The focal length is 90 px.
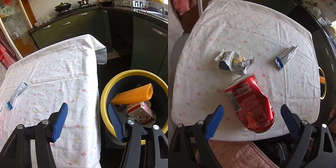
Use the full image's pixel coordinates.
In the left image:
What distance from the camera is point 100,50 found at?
47.7 cm

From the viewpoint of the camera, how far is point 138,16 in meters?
0.44

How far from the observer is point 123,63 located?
1.16 m

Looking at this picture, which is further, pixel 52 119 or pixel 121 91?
pixel 121 91

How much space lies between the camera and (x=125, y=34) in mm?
799

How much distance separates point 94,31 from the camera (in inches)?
54.47

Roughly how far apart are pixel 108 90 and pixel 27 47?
143.5 cm

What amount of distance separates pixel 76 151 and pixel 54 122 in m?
0.11

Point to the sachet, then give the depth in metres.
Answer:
(16,95), 0.262 metres

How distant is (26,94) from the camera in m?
0.27

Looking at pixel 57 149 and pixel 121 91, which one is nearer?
pixel 57 149

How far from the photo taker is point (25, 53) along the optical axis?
1.06 m

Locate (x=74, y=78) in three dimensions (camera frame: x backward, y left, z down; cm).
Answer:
(-25.2, 2.6, -1.5)

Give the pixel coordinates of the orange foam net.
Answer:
(134, 95)

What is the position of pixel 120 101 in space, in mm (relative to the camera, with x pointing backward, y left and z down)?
(-261, -113, 56)

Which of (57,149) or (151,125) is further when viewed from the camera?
(151,125)

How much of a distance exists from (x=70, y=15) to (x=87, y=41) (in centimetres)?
121.9

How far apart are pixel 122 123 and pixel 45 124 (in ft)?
0.24

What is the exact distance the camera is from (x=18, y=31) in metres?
0.91
